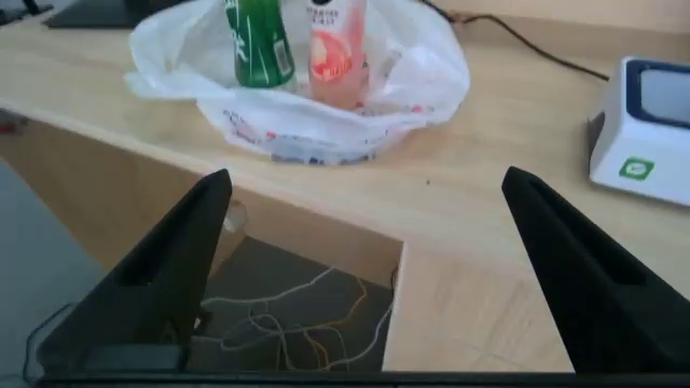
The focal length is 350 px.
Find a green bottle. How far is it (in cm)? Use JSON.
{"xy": [264, 63], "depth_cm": 37.1}
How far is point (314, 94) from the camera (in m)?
0.371
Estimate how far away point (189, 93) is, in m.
0.311
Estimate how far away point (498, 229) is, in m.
0.263
